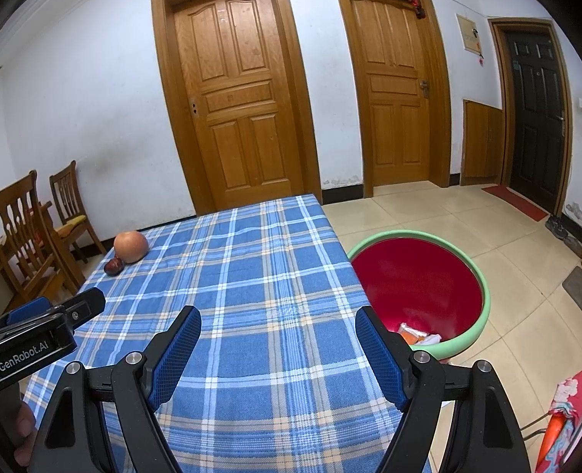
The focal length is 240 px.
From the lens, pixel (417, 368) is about 7 cm away.
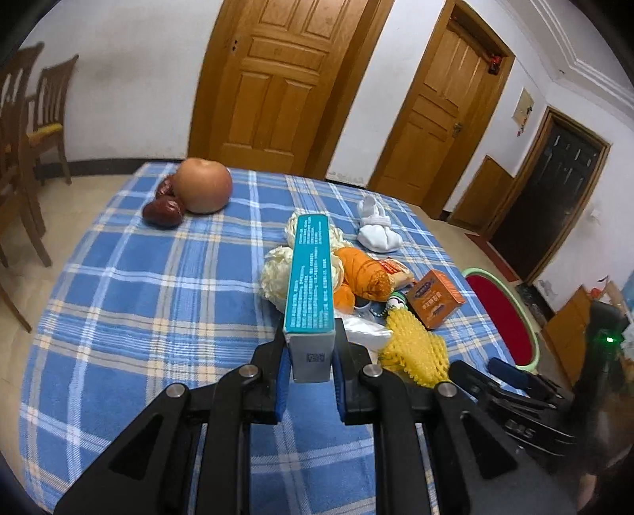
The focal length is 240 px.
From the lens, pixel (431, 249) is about 39 cm away.
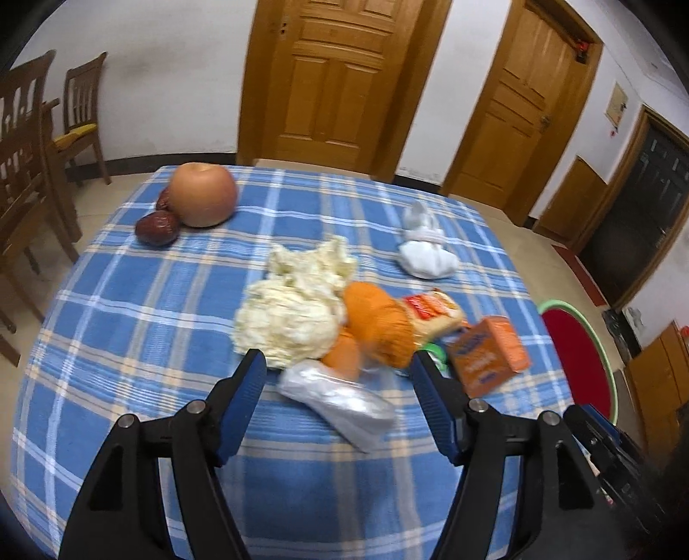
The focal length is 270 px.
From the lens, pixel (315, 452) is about 14 cm away.
